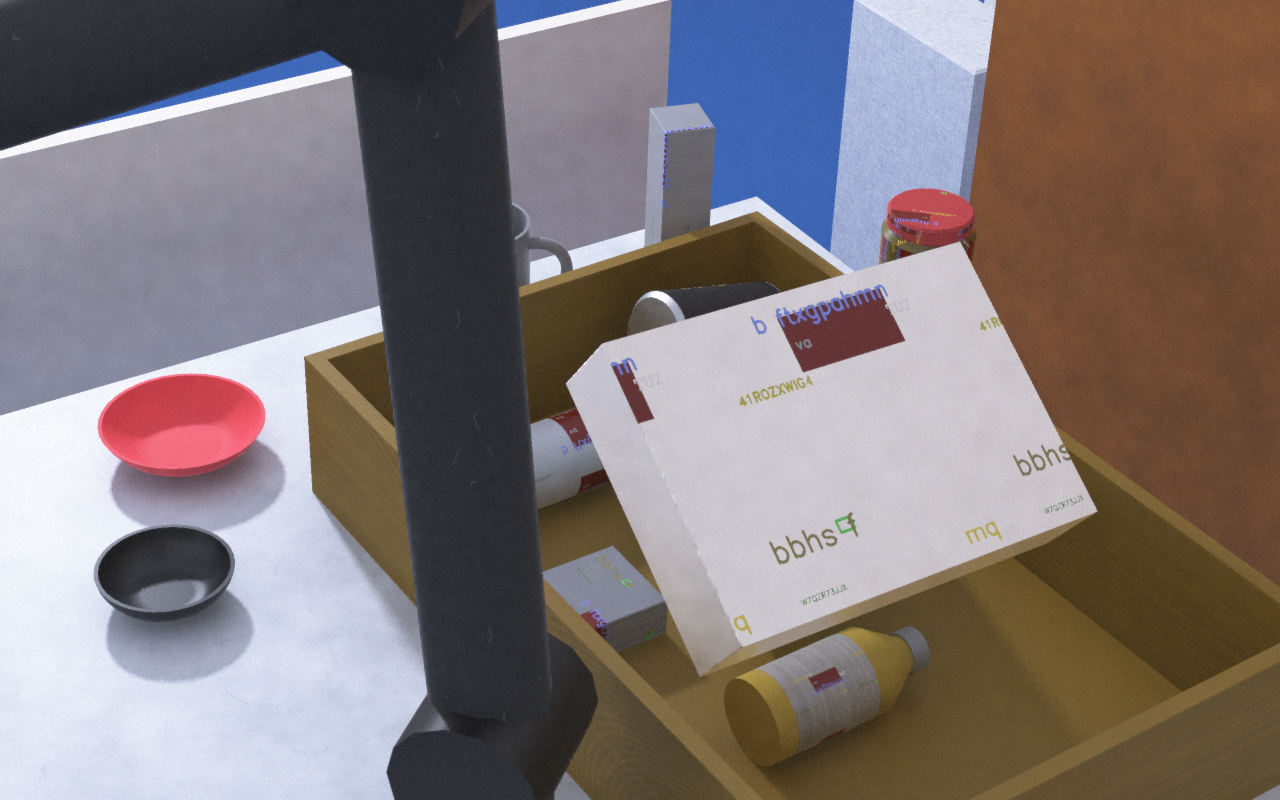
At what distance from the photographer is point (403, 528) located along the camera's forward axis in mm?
1542

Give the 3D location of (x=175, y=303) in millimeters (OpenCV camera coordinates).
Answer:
(-406, -84, 1978)

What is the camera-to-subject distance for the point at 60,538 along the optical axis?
161.4 centimetres

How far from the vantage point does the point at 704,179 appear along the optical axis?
1.770m

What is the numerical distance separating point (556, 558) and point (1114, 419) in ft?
2.419

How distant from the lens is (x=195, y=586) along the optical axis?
1.569 meters

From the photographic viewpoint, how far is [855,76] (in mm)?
3260

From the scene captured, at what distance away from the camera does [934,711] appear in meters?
1.490

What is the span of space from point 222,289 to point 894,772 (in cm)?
83.9

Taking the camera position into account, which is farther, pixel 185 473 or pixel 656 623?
pixel 185 473

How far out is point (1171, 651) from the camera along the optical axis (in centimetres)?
151.1

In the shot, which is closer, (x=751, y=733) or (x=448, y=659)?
(x=448, y=659)

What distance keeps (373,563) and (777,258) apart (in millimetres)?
407

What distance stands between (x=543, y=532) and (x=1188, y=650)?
0.459 meters

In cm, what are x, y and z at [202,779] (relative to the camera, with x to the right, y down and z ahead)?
(-27.5, 23.8, 142.0)

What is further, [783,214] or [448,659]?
[783,214]

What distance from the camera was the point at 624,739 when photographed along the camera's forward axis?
135.1 cm
